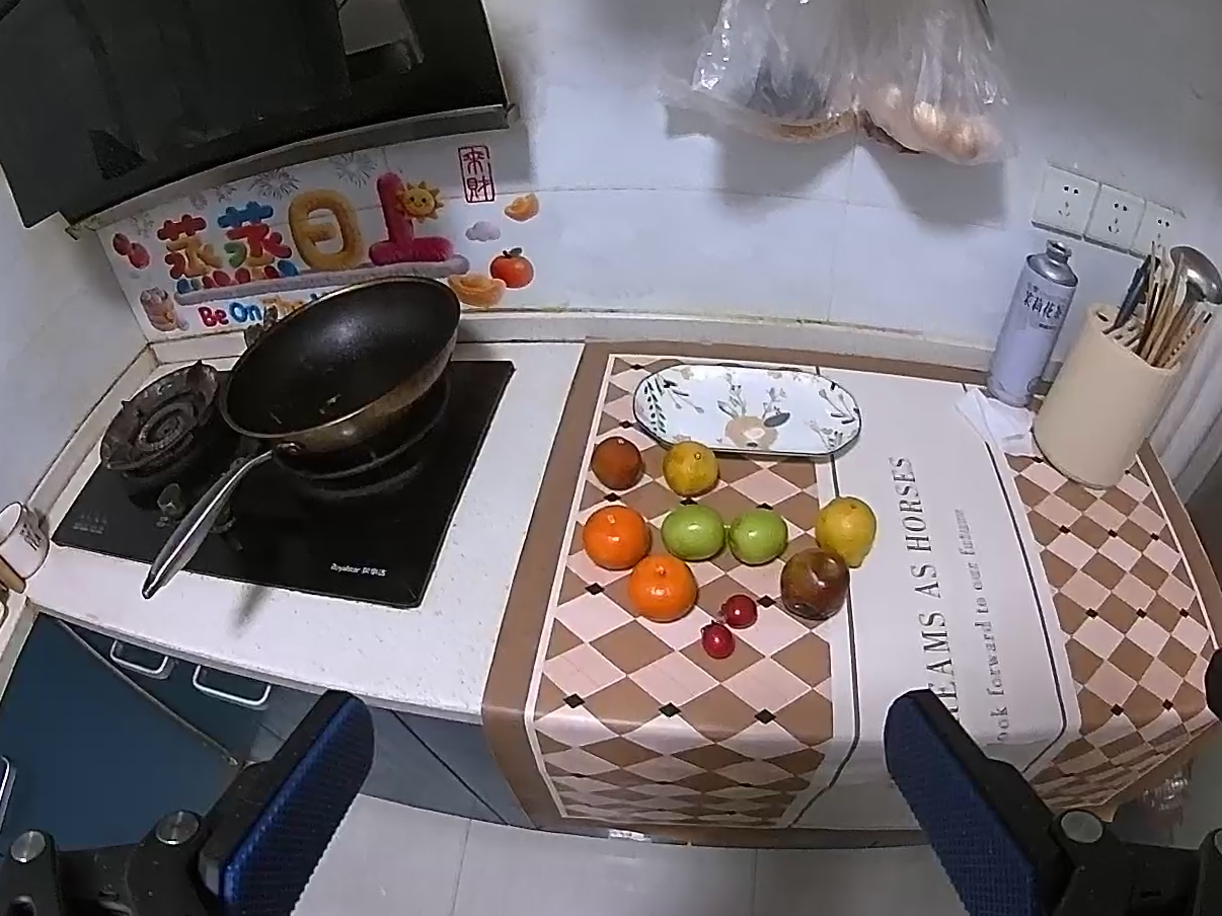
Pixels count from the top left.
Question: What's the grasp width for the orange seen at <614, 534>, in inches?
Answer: Approximately 3 inches

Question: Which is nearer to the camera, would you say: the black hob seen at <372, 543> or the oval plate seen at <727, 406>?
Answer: The black hob

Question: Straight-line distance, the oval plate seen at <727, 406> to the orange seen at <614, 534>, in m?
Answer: Approximately 0.27 metres

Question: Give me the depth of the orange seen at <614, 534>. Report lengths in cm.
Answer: Approximately 60 centimetres

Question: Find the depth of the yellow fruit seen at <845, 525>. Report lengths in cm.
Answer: Approximately 59 centimetres

